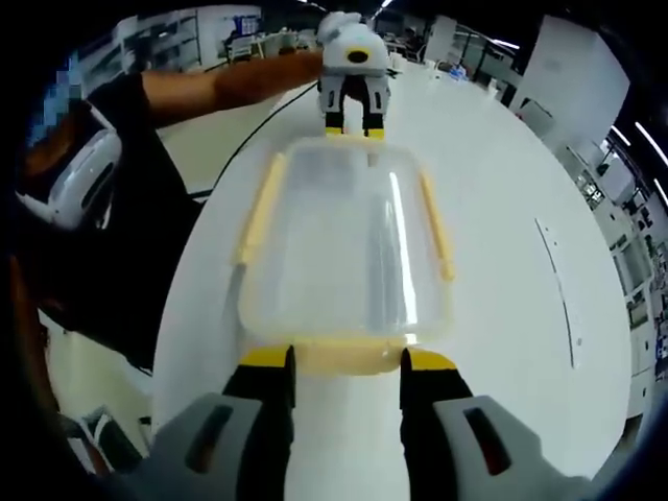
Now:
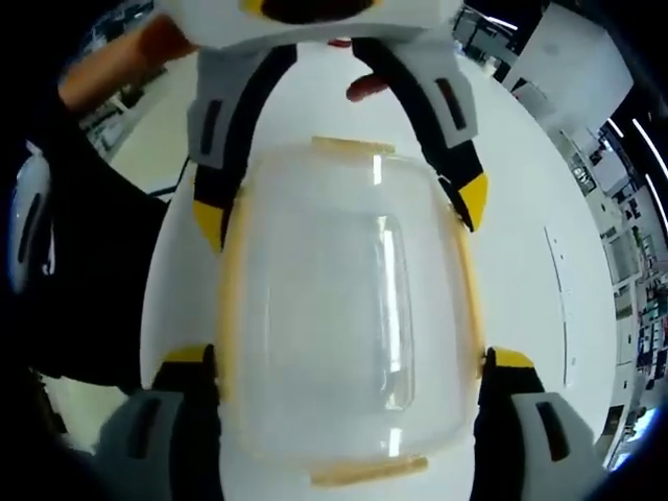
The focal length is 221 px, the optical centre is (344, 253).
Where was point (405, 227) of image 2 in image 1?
[398, 193]
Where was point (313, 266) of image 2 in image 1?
[325, 214]
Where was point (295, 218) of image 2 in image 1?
[313, 184]
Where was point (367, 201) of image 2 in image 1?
[369, 176]
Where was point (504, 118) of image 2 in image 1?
[501, 125]
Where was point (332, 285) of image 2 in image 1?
[339, 226]
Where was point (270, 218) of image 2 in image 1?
[295, 184]
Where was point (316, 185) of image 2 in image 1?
[330, 165]
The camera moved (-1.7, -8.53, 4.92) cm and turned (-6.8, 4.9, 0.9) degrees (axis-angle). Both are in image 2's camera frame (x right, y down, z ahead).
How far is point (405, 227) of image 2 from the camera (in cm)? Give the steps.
In image 1: (398, 193)
Lens distortion: small
Without the rotation = (398, 193) rotated by (6.8, -4.9, -0.9) degrees = (379, 164)
Parallax in y = 164 − 227 = -63 px
Pixels from centre = 164 − 253 = -89 px
Depth = (focal length × move down − pixels from centre × move ahead) / parallax = (221 × (-8.53) − (-89) × 4.92) / (-63) = (-1885.13 − (-437.88)) / (-63) = -1447.25 / (-63) = 23.0 cm
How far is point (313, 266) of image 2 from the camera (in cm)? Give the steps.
In image 1: (325, 214)
Lens distortion: small
Without the rotation = (325, 214) rotated by (6.8, -4.9, -0.9) degrees = (304, 186)
Parallax in y = 186 − 266 = -80 px
Pixels from centre = 186 − 253 = -67 px
Depth = (focal length × move down − pixels from centre × move ahead) / parallax = (221 × (-8.53) − (-67) × 4.92) / (-80) = (-1885.13 − (-329.64)) / (-80) = -1555.49 / (-80) = 19.4 cm
